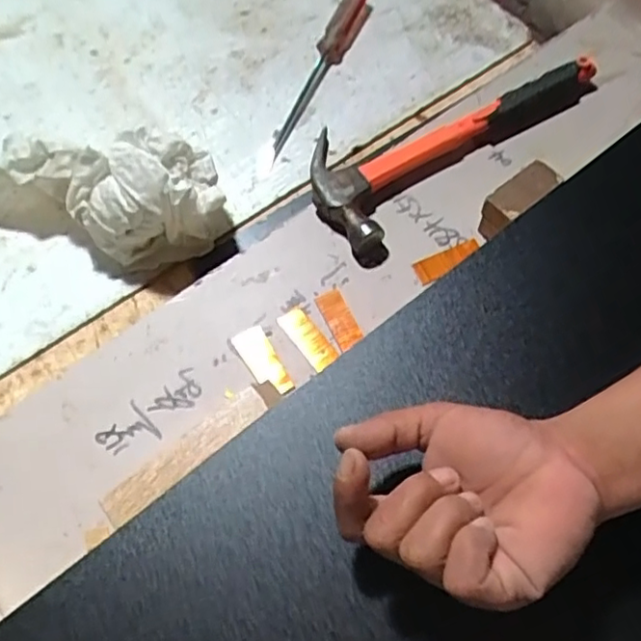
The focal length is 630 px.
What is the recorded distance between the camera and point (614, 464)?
0.953 feet

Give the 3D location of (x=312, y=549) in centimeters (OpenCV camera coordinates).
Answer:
(-0.4, 12.4, 34.2)

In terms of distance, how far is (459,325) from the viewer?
393 mm

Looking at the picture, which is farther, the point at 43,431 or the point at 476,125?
the point at 476,125

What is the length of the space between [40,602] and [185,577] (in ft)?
0.242

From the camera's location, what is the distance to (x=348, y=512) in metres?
0.295

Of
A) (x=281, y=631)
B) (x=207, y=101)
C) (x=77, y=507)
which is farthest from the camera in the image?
(x=207, y=101)

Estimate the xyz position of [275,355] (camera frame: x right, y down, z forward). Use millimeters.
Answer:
(-31, 24, 427)

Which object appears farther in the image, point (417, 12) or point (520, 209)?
point (417, 12)

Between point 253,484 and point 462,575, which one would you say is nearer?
point 462,575

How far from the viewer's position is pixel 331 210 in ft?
1.496

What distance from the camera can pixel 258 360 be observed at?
42.9cm

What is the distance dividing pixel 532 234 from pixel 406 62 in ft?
0.775

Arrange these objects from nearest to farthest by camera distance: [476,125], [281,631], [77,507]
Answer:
1. [281,631]
2. [77,507]
3. [476,125]

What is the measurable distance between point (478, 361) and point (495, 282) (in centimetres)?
5.5

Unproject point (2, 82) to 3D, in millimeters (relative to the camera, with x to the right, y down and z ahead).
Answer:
(-279, -209, 542)

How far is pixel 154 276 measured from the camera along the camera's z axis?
1.563 ft

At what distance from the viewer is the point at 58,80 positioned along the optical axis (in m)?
0.554

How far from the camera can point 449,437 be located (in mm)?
309

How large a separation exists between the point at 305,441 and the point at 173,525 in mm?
85

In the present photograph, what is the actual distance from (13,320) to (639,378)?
0.409 m

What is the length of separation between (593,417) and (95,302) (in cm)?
34.8

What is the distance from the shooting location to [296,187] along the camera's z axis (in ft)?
1.684
